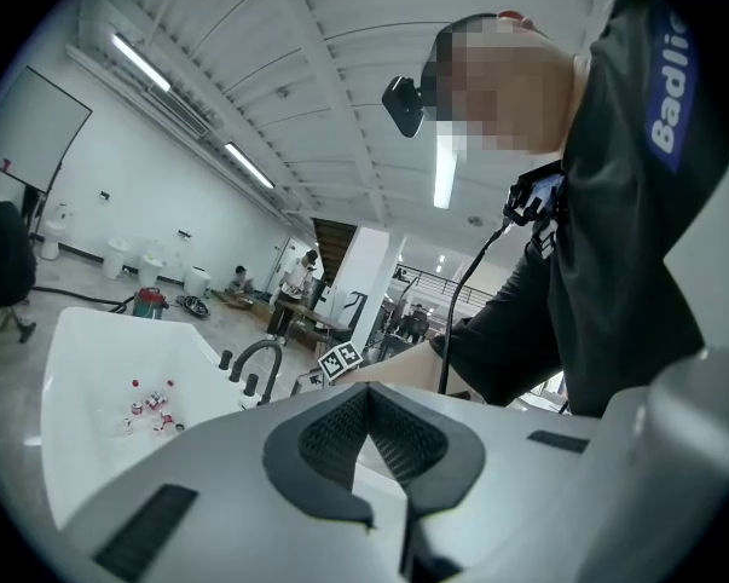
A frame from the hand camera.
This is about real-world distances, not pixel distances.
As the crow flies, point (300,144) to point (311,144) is 21 centimetres.
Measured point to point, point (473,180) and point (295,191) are 323 centimetres apart.
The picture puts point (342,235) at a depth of 445 centimetres.
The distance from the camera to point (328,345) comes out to 313 centimetres.
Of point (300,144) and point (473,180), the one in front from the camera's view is point (473,180).
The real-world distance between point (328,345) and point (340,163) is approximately 301 centimetres.
